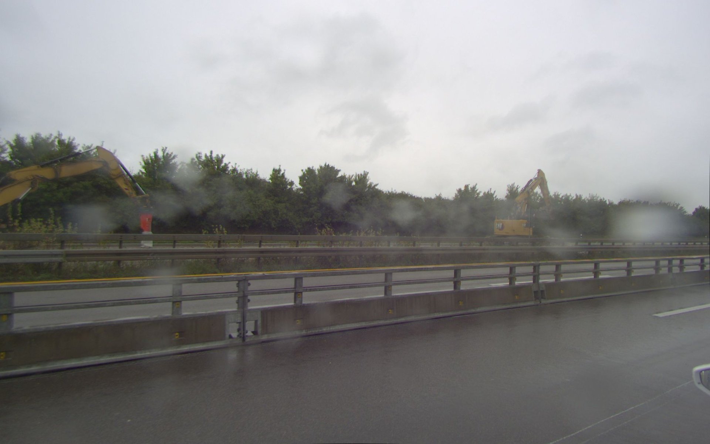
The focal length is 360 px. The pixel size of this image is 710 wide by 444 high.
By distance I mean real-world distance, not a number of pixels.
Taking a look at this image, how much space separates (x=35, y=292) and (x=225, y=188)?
2968 centimetres

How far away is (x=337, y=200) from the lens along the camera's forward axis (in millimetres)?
41562

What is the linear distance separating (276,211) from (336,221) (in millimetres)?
8001

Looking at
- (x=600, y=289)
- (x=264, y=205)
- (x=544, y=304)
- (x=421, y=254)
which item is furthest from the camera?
(x=264, y=205)

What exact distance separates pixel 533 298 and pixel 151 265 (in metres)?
10.4

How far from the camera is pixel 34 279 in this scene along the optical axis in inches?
342

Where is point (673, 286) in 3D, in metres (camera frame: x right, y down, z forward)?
(9.19, 1.72, 10.59)

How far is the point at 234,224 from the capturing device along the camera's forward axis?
36.2 meters

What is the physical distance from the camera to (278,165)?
3924 cm

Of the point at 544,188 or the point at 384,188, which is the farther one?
the point at 384,188

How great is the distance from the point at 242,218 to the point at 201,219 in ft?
12.2

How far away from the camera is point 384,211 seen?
142 feet

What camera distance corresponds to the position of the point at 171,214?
107 feet

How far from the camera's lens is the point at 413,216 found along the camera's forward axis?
45.3 m

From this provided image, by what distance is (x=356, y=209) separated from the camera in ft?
139

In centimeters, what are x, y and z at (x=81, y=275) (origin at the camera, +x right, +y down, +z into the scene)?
(-732, 129, 965)

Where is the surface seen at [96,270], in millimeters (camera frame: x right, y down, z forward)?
(-7519, 1271, 10467)

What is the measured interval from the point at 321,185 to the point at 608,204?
60.3 metres

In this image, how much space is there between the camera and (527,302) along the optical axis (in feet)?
24.8

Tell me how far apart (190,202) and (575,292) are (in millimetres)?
31892

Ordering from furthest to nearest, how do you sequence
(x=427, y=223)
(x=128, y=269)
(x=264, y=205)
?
(x=427, y=223) → (x=264, y=205) → (x=128, y=269)
